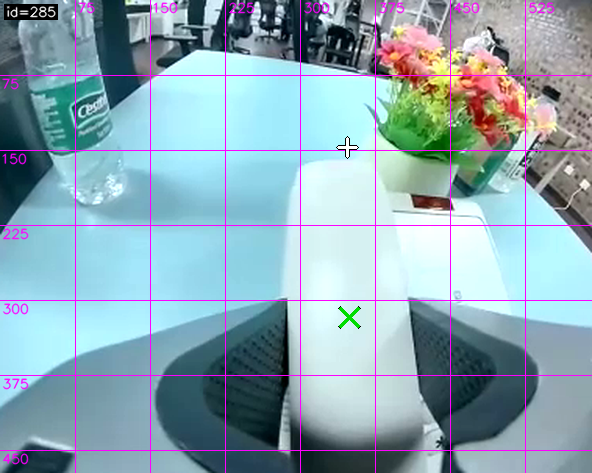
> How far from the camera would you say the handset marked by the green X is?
4.2 inches
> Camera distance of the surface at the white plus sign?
12.9 inches
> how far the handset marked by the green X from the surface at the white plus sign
11.1 inches
